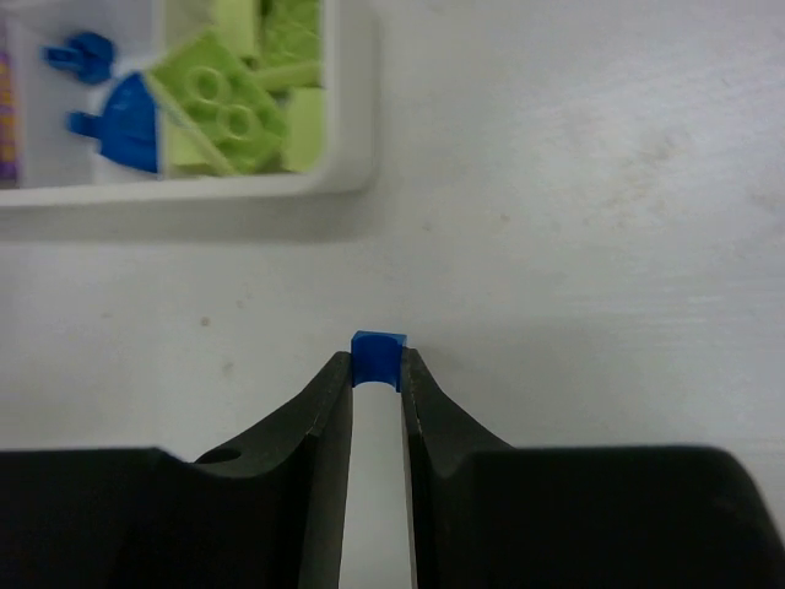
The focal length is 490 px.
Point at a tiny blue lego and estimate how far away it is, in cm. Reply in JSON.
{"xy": [86, 55], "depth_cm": 24.3}
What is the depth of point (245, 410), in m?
0.255
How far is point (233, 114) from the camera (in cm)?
18.2
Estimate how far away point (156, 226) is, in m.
0.266
